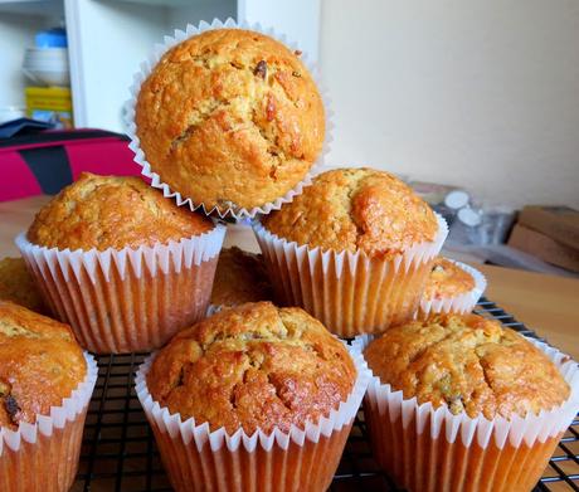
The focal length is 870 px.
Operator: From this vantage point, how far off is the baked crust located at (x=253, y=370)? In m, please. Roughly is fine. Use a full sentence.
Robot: Relative to the camera, the baked crust located at (x=253, y=370) sits at a depth of 0.26 m.
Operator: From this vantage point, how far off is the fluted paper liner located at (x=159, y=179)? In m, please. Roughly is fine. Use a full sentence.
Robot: Relative to the camera, the fluted paper liner located at (x=159, y=179) sits at a depth of 0.30 m.
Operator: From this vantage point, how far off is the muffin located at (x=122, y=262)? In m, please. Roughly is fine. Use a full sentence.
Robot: Relative to the camera, the muffin located at (x=122, y=262) sits at a depth of 0.30 m.
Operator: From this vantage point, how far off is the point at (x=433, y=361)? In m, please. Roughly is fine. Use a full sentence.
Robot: Relative to the camera, the point at (x=433, y=361) sits at a depth of 0.28 m.
